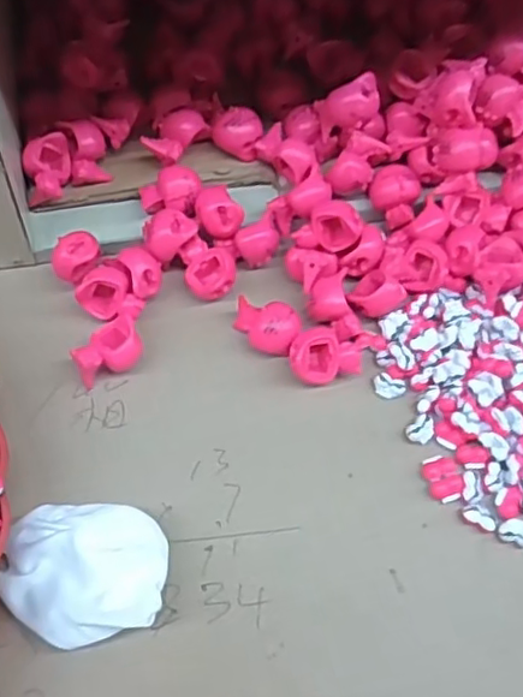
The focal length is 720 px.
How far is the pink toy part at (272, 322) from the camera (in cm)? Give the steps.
Endpoints: (235, 320), (301, 330)
Physical size ≈ 3.2 cm
Size in the image = √((301 - 235)² + (330 - 320)²) = 67 px
Depth = focal length × physical size / size in the image = 720 × 3.2 / 67 = 34.4 cm
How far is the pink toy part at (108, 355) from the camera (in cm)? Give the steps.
Endpoints: (76, 365), (139, 335)
Physical size ≈ 3.3 cm
Size in the image = √((139 - 76)² + (365 - 335)²) = 70 px
Depth = focal length × physical size / size in the image = 720 × 3.3 / 70 = 33.9 cm
